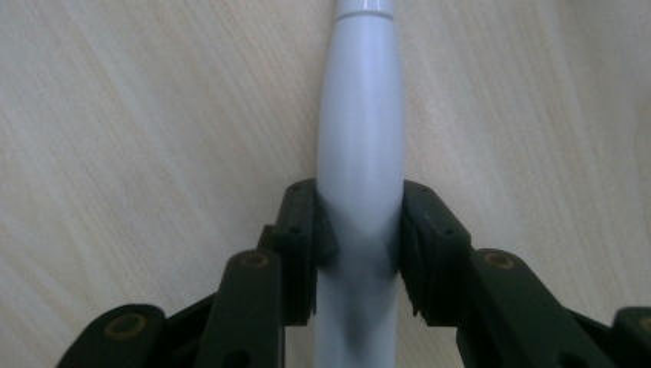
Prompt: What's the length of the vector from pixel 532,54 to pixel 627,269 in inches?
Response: about 3.4 in

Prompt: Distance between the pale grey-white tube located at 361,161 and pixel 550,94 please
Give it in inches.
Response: about 2.9 in

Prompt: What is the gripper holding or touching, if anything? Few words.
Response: a pale grey-white tube-shaped object

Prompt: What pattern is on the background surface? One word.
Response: Woodgrain

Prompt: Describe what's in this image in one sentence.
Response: A black two-finger gripper is closed around a smooth, pale grey-white tube-shaped object above a light wood-look surface.

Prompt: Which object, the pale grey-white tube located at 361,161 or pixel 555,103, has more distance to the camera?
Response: pixel 555,103

